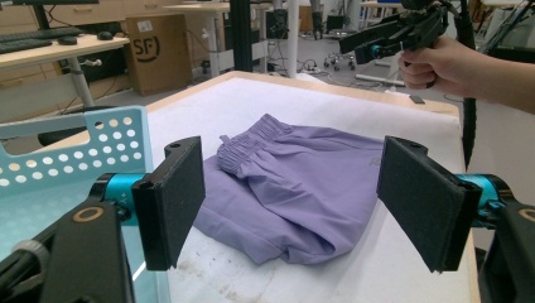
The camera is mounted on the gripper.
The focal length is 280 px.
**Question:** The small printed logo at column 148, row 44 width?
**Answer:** Roughly 19.9 centimetres.

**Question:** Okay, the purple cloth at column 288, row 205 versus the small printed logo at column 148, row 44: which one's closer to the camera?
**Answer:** The purple cloth.

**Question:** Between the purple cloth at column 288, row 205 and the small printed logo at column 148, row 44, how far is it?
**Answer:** Roughly 250.6 centimetres.

